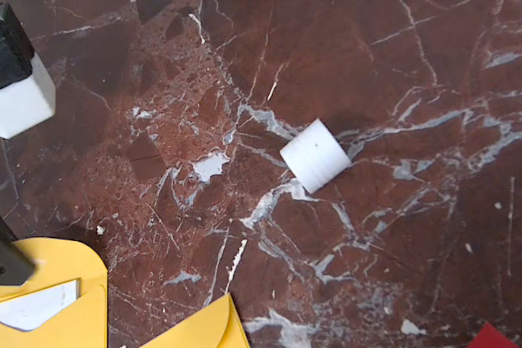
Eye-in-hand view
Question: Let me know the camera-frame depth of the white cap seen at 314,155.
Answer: Around 18.7 cm.

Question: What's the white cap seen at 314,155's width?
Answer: Around 2.2 cm across.

